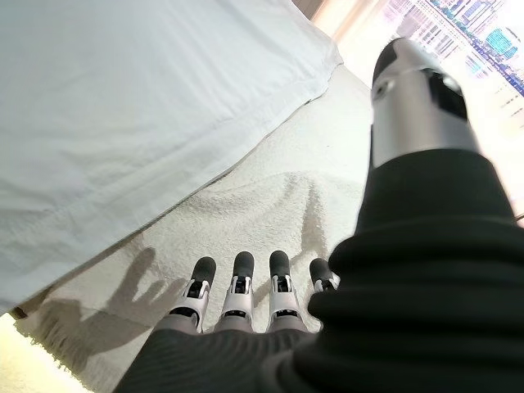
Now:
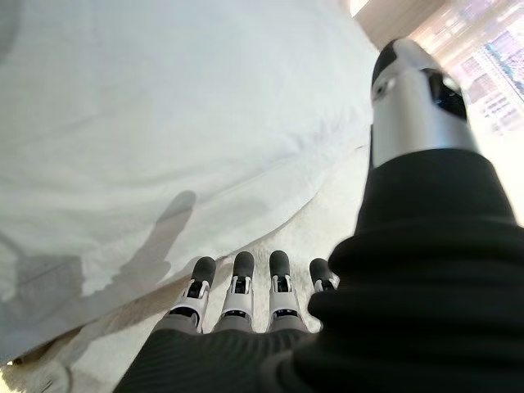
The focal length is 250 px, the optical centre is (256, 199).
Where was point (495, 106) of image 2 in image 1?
[428, 37]
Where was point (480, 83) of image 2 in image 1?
[410, 16]
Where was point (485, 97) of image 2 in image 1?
[418, 30]
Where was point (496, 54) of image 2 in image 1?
out of view
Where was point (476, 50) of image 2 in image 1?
out of view
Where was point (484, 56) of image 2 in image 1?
out of view
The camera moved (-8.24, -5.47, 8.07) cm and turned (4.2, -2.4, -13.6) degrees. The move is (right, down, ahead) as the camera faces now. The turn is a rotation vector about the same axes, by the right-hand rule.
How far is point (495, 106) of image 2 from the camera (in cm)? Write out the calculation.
In image 1: (428, 37)
Lens distortion: small
Without the rotation = (428, 37) rotated by (-4.2, 2.4, 13.6) degrees = (468, 102)
Shift in x = 468 - 495 = -27 px
Pixels from centre = 468 - 256 = 212 px
Depth = (focal length * move right - pixels from centre * move ahead) / shift = (250 * (-8.24) - 212 * 8.07) / (-27) = (-2060 - 1710.84) / (-27) = -3770.84 / (-27) = 139.7 cm
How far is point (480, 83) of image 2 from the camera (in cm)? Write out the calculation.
In image 1: (410, 16)
Lens distortion: small
Without the rotation = (410, 16) rotated by (-4.2, 2.4, 13.6) degrees = (454, 79)
Shift in x = 454 - 480 = -26 px
Pixels from centre = 454 - 256 = 198 px
Depth = (focal length * move right - pixels from centre * move ahead) / shift = (250 * (-8.24) - 198 * 8.07) / (-26) = (-2060 - 1597.86) / (-26) = -3657.86 / (-26) = 140.7 cm
